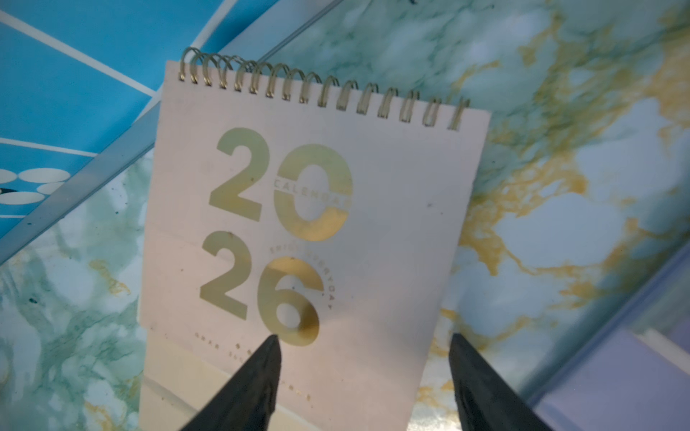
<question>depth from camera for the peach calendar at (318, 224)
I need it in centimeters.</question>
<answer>10.1 centimeters</answer>
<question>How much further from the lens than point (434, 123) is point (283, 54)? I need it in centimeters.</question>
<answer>3.2 centimeters</answer>
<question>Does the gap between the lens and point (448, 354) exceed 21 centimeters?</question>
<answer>no</answer>
